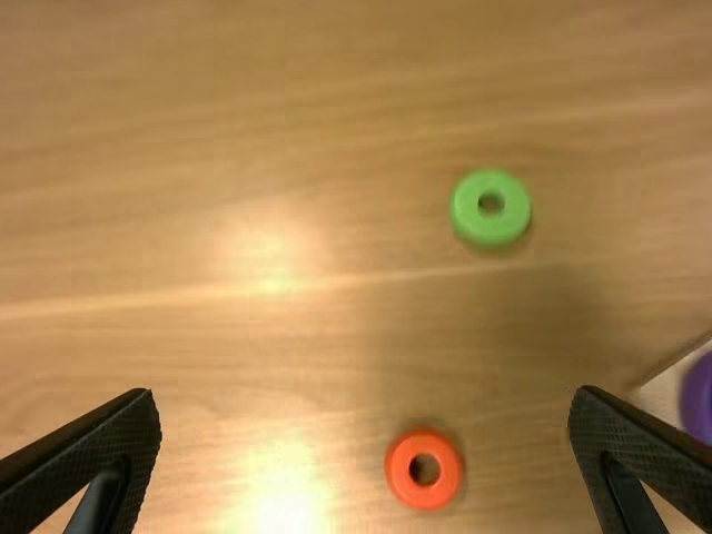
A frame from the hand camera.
<question>Does the camera see the spot at 651,455 from a shorter distance than the spot at 125,376?</question>
<answer>Yes.</answer>
<question>Depth-wise, the spot at 94,100 or the spot at 290,472: which comes first?</question>
<answer>The spot at 290,472.</answer>
<question>Let me know the depth of the spot at 175,423.</question>
<answer>~0.273 m.</answer>
<question>Give me the range from the camera to the spot at 115,274.</question>
<answer>~0.305 m.</answer>
